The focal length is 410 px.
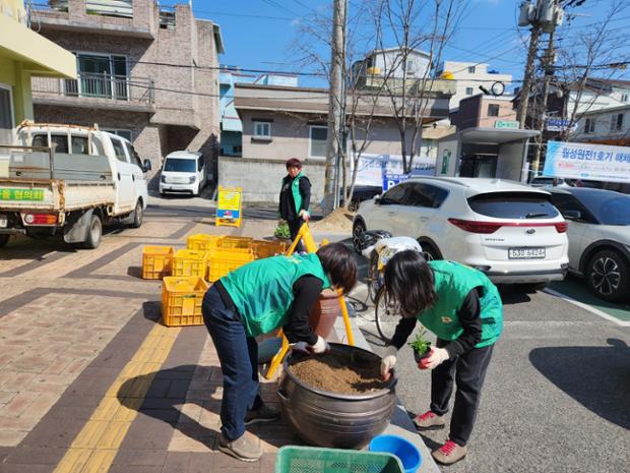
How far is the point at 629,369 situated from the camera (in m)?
4.04

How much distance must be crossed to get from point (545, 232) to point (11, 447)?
582 cm

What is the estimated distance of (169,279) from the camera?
4758 mm

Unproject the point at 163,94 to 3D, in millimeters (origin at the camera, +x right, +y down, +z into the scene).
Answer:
(-7749, -7257, 20984)

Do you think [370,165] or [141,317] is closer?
[141,317]

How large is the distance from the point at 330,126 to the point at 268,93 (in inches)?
333

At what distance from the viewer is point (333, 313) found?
3.58 metres

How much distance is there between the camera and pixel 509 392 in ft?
11.6

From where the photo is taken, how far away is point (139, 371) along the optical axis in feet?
11.2

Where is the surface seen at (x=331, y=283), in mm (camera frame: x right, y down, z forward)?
(93, 258, 2270)

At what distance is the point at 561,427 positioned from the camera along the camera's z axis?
3057 mm

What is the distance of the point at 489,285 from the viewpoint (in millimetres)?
2428

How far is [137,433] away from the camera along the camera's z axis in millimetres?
2648

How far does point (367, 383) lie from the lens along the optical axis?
2543mm

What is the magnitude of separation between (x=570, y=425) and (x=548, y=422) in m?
0.15

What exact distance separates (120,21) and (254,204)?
1106cm

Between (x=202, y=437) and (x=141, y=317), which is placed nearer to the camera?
(x=202, y=437)

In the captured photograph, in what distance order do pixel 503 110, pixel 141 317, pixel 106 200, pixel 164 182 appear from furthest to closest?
1. pixel 503 110
2. pixel 164 182
3. pixel 106 200
4. pixel 141 317

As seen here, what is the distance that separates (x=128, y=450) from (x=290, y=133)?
19.5 metres

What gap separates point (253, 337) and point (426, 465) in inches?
52.0

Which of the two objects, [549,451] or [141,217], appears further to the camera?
[141,217]

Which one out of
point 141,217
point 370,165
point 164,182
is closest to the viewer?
point 141,217

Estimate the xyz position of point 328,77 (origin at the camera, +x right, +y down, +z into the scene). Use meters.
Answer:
(0.43, -4.96, 12.88)
